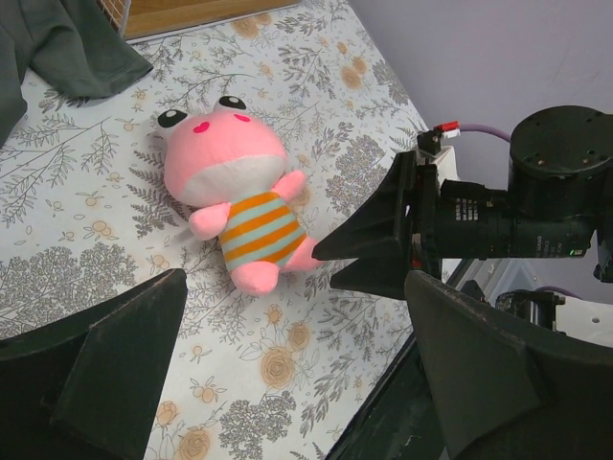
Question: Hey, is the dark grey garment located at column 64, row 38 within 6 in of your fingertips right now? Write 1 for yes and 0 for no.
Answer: 0

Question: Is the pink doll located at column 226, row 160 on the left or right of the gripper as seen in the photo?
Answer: Left.

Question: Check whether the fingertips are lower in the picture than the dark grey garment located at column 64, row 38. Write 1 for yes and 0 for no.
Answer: 1.

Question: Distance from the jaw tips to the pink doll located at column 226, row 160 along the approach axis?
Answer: I'd say 17.8 cm.

